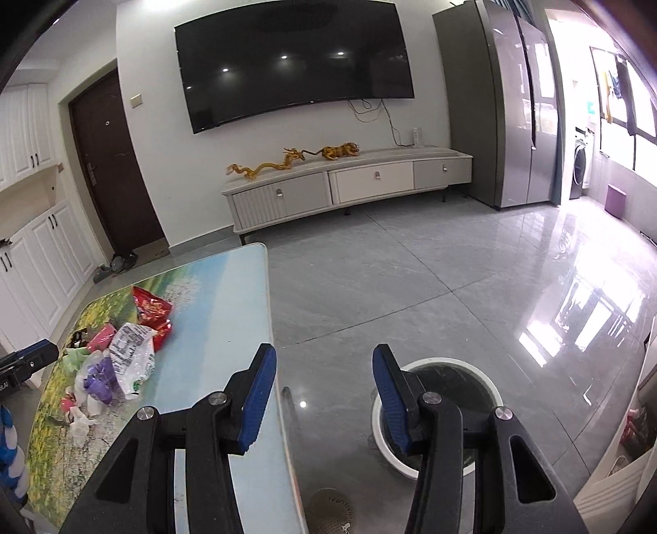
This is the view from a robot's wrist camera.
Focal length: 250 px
How far away does pixel <355, 360> sit from the point where this was shot? Answer in m. Tell me briefly. Roughly 0.8 meters from the viewpoint.
How far away does pixel <452, 140> sit from the point where this was shot? Answer in m. Tell me briefly. Roughly 1.7 meters from the viewpoint.
How far away does pixel <350, 101> sit from the point where this was shot? Answer in m. Tell me briefly. Roughly 1.4 meters from the viewpoint.
How far away does pixel <191, 169> sit from the point where this was shot? Answer in m. Tell me briefly. Roughly 1.4 meters from the viewpoint.
How far away does pixel <402, 490> sit from the point where this was shot? Answer in m. Tell me briefly. Roughly 0.4 meters from the viewpoint.
How far away does pixel <430, 196> sit from the point where this was shot? Answer in m. Tell me briefly. Roughly 1.8 meters from the viewpoint.
What's the z-distance of pixel <299, 428> from the camera? Answer in m. Tell me briefly. Roughly 0.6 meters from the viewpoint.
What's the distance between pixel <402, 490> and pixel <355, 360>? Answer in m. Tell me briefly. 0.4 meters or so.
